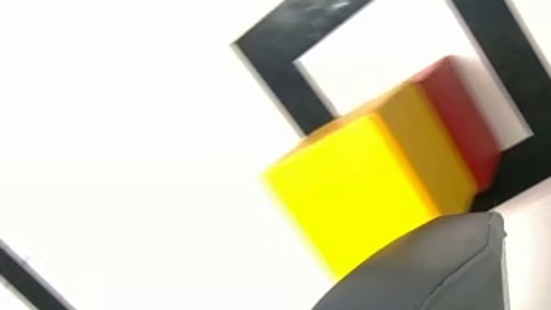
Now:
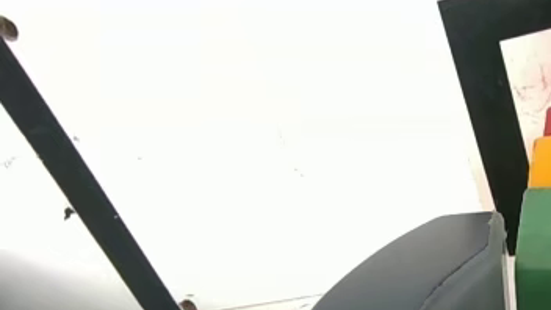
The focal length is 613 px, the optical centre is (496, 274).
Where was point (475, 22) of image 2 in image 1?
[272, 50]
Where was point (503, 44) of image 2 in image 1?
[299, 61]
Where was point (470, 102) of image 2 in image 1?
[301, 122]
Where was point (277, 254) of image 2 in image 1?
out of view
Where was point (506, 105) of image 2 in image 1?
[326, 115]
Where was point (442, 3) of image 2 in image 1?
[239, 43]
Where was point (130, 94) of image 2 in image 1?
[49, 209]
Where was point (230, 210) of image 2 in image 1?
[159, 287]
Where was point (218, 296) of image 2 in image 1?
out of view
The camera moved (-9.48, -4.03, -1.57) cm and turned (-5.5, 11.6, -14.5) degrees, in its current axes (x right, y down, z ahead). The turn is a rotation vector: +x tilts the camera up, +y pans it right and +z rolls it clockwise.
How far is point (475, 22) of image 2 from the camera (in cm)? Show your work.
In image 1: (272, 50)
Lens distortion: small
With the camera's turn undone = (272, 50) rotated by (5.5, -11.6, 14.5) degrees = (188, -118)
Parallax in x = 188 - 475 = -287 px
Pixels from centre = 188 - 496 = -308 px
Depth = (focal length × move right - pixels from centre × move ahead) / parallax = (613 × (-9.48) - (-308) × (-1.57)) / (-287) = (-5811.24 - 483.56) / (-287) = -6294.8 / (-287) = 21.9 cm
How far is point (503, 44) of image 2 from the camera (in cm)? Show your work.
In image 1: (299, 61)
Lens distortion: small
With the camera's turn undone = (299, 61) rotated by (5.5, -11.6, 14.5) degrees = (217, -94)
Parallax in x = 217 - 503 = -286 px
Pixels from centre = 217 - 496 = -279 px
Depth = (focal length × move right - pixels from centre × move ahead) / parallax = (613 × (-9.48) - (-279) × (-1.57)) / (-286) = (-5811.24 - 438.03) / (-286) = -6249.27 / (-286) = 21.9 cm
